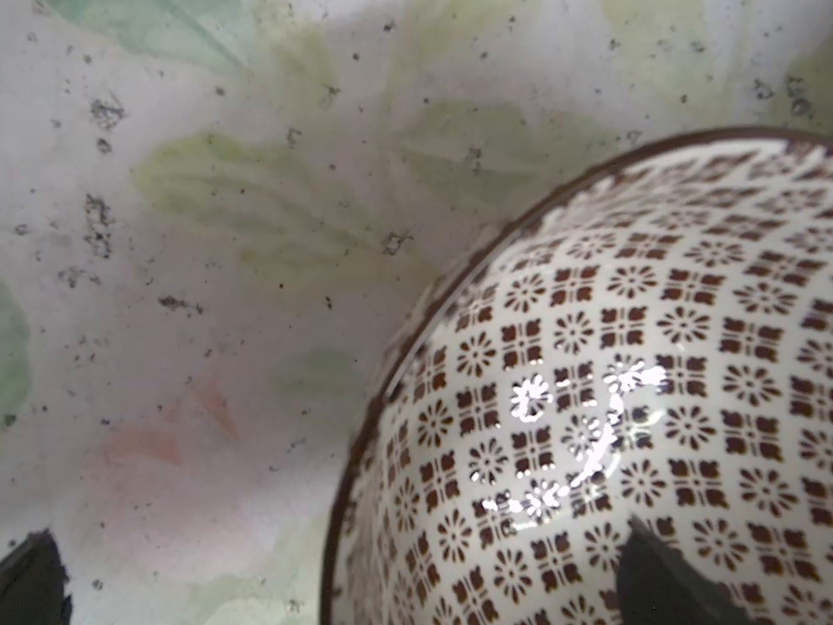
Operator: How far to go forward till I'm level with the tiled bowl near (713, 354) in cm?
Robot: 4.0 centimeters
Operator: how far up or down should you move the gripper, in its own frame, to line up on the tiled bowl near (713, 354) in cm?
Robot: up by 1.1 centimeters
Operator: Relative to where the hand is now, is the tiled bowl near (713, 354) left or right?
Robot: right
